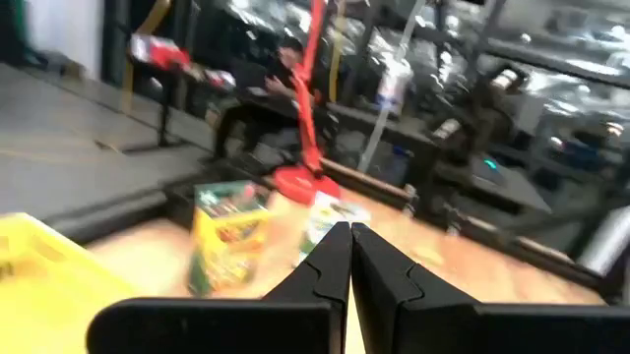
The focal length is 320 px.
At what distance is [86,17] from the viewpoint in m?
3.189

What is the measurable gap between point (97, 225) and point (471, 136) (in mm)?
570

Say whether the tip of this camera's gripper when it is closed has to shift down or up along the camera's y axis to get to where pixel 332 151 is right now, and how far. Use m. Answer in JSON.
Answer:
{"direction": "up", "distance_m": 0.126}

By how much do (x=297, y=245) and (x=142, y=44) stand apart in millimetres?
2123

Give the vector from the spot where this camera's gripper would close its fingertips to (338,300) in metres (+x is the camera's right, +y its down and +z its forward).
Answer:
(-0.006, 0.003, -0.052)

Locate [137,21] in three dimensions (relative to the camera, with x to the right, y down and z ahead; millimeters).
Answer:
(-1722, -1523, 3009)

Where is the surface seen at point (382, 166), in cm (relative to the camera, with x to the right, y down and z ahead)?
(22.7, -4.9, 112.4)

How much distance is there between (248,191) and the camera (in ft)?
1.146

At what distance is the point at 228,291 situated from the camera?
35.2cm

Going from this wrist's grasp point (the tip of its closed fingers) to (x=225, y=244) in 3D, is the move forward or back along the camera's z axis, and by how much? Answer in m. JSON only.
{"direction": "forward", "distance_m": 0.213}

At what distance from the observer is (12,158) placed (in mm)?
1730

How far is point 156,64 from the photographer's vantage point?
205.2 centimetres

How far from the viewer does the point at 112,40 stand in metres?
3.301

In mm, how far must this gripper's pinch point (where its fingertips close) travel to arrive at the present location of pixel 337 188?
589

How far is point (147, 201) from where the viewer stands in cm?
43.0

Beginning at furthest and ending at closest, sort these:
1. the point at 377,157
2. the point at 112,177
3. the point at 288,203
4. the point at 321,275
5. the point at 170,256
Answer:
the point at 112,177 → the point at 377,157 → the point at 288,203 → the point at 170,256 → the point at 321,275

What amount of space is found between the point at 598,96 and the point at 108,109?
12.692ft

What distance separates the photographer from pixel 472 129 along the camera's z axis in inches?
21.61

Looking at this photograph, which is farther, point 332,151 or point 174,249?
point 332,151

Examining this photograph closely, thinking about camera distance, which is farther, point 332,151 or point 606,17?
point 606,17

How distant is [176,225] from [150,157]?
2.078 m

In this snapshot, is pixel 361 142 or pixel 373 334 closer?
pixel 373 334

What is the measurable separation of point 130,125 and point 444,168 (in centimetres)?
279.9

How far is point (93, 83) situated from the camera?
3.417 m

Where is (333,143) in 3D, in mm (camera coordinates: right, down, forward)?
(57, -139, 1183)

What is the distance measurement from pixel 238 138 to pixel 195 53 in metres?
1.220

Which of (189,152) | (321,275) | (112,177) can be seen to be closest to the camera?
(321,275)
